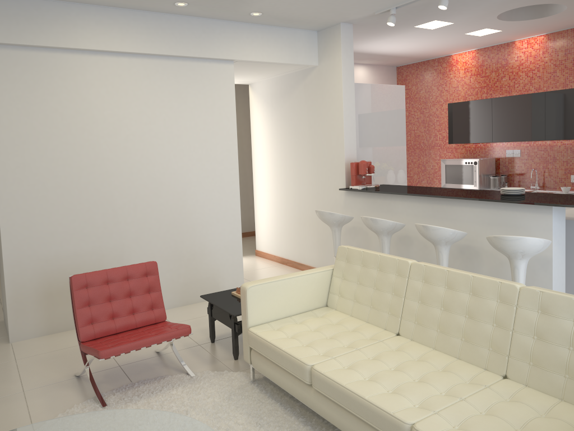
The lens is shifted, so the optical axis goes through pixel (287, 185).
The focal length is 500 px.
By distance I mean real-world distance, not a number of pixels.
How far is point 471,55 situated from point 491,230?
4.55 m

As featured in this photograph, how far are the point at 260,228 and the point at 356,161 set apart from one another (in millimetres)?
2561

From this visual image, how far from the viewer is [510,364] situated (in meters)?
2.64

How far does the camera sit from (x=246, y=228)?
32.5ft

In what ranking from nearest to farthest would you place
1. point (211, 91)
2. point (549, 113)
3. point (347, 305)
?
point (347, 305) → point (211, 91) → point (549, 113)

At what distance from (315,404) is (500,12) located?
16.2 feet

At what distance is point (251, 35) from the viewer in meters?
5.81

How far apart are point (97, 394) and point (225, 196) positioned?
275 centimetres

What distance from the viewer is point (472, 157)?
26.8 ft

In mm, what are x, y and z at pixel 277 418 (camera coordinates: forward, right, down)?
(3154, -59, 1474)

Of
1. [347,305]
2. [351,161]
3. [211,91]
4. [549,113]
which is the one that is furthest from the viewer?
[549,113]

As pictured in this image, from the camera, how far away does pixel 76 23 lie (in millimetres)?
4780

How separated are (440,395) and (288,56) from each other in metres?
4.53

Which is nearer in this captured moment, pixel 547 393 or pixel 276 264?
pixel 547 393

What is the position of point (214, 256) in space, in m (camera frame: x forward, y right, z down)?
(5.77, -0.84, 0.81)

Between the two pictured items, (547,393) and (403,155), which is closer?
(547,393)

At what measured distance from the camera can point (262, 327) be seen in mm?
3583

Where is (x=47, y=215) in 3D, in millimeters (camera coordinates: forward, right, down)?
(4789, -2307, 286)

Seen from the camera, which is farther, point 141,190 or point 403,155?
point 403,155

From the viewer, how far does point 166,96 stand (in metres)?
5.38

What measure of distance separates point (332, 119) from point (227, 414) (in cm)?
389

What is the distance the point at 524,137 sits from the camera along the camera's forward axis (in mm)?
6996

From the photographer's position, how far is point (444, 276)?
10.2 feet
